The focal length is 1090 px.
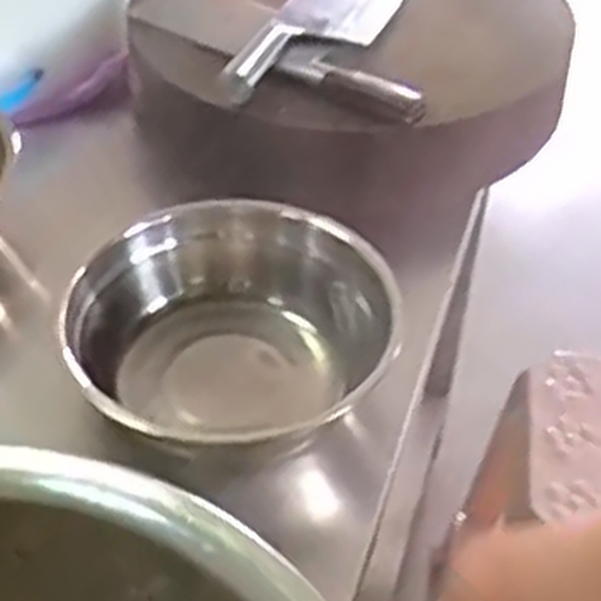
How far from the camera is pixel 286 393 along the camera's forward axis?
0.777m

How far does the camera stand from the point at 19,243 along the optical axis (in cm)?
100.5

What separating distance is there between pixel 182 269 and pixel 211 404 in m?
0.098

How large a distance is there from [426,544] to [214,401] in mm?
966

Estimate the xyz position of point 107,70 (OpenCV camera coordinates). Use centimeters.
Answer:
(-18.6, -22.2, 104.2)

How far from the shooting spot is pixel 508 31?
0.978 metres

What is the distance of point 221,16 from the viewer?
95.7 centimetres

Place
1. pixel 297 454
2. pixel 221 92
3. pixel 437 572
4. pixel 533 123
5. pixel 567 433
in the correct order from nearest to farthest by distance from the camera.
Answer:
pixel 297 454, pixel 221 92, pixel 533 123, pixel 567 433, pixel 437 572

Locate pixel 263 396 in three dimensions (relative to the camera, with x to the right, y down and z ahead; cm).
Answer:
(-2.6, 6.8, 77.4)

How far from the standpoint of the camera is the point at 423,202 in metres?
1.007

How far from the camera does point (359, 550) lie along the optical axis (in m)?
0.809

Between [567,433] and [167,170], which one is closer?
[167,170]

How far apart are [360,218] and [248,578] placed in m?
0.560

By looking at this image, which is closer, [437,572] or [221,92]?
[221,92]

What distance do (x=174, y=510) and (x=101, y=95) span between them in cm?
61.5

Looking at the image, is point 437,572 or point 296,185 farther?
point 437,572

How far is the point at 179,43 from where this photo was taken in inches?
37.50

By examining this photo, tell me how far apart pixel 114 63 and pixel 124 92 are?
2.9 cm

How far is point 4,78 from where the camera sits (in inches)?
39.37

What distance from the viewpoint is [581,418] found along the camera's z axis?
119.7 cm

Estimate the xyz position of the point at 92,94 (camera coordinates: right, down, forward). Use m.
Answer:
(-0.201, -0.199, 1.039)

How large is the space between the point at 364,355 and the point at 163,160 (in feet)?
1.109

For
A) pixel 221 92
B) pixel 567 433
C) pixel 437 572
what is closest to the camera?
pixel 221 92
